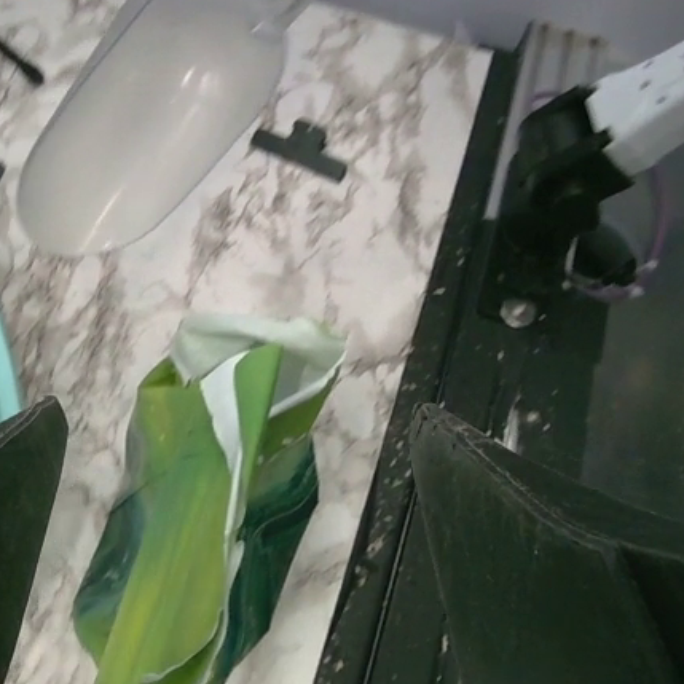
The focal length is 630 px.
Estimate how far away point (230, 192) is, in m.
0.61
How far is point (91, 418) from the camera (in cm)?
50.4
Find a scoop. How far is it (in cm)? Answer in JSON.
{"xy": [185, 69], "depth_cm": 21.2}
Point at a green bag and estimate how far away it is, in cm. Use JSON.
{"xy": [179, 595], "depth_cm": 18.2}
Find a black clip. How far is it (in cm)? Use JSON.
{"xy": [302, 149], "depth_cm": 63.0}
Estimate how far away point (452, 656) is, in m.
0.44
